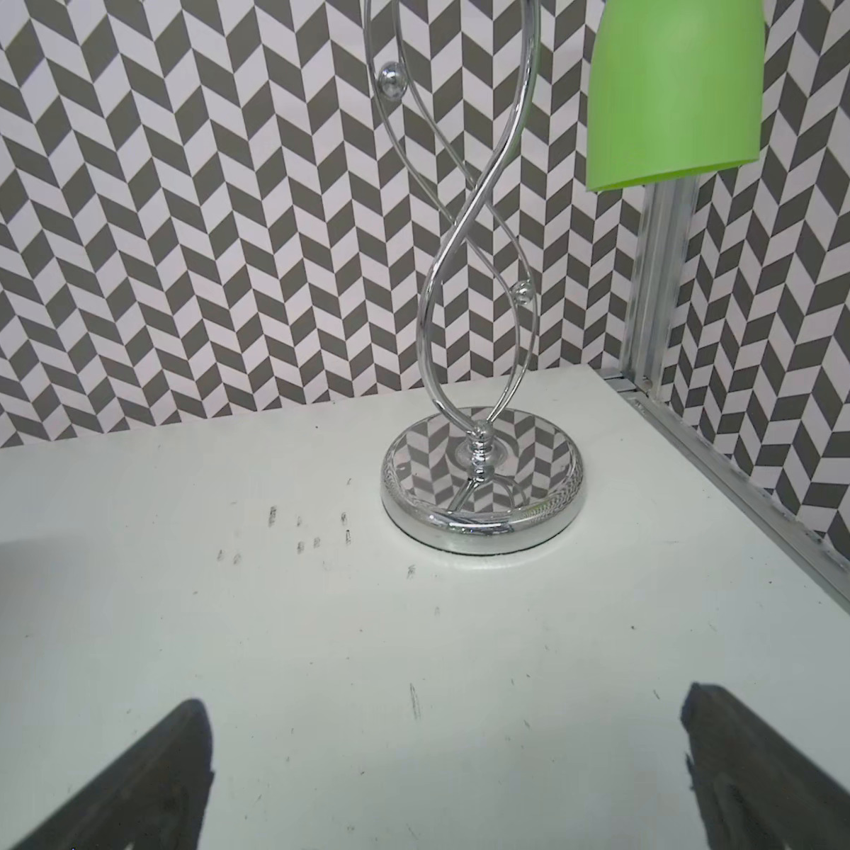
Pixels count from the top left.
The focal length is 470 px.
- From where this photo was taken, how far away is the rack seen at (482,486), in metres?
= 0.320
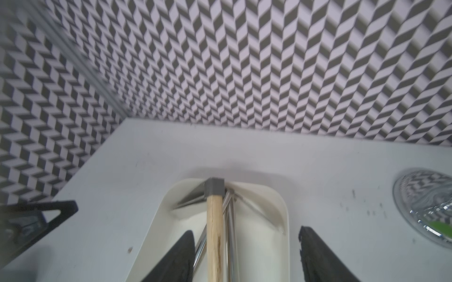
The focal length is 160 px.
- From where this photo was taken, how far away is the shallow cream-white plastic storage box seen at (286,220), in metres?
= 0.293
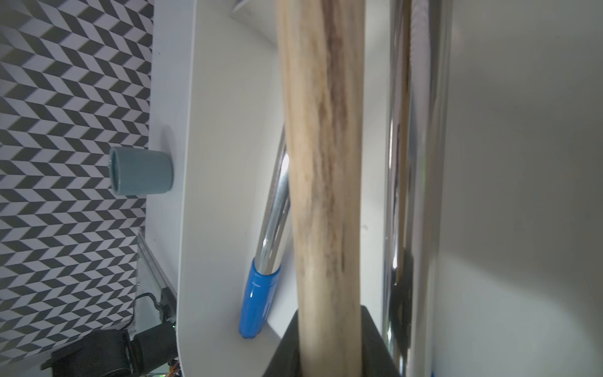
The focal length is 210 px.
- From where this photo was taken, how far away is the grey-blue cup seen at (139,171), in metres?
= 0.339
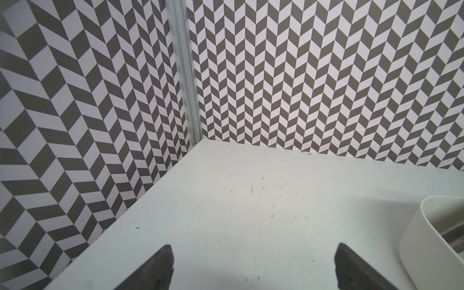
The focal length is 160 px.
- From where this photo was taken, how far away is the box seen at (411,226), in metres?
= 0.205
